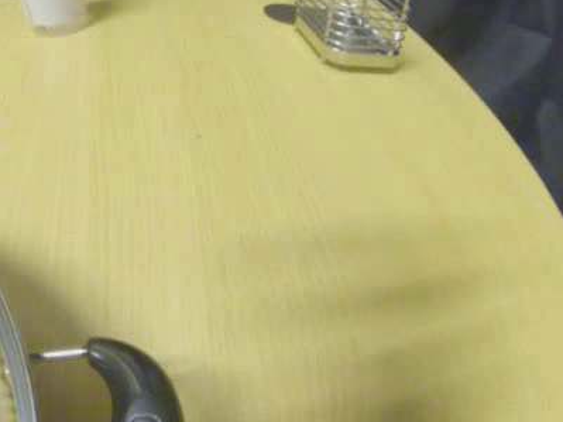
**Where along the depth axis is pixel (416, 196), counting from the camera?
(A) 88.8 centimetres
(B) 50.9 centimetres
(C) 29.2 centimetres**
C

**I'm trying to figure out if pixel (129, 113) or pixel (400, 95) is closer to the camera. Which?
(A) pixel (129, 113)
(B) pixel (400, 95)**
A

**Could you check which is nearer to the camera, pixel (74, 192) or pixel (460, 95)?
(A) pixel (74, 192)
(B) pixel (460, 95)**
A

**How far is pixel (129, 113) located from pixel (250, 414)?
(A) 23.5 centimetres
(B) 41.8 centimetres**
A

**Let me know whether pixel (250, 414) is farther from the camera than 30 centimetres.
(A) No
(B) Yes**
A

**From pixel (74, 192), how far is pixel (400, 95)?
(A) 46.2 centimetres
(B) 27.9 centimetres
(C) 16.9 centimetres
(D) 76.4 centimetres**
B

